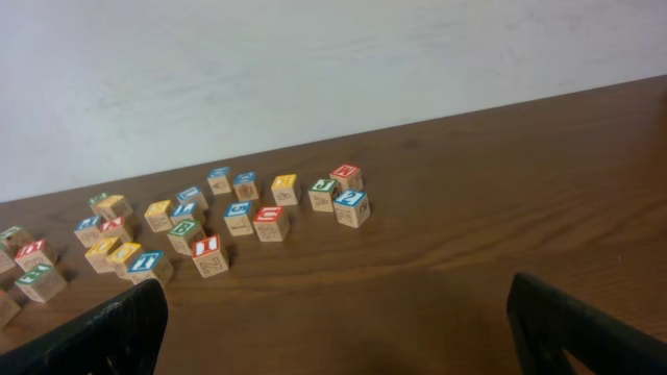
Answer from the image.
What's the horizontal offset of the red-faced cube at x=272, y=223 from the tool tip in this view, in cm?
left by 6.6
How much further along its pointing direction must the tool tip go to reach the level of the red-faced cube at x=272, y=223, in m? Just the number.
0.255
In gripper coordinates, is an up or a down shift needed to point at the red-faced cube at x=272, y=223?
down
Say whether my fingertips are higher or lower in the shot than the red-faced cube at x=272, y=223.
lower
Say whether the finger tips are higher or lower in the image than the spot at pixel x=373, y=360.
higher
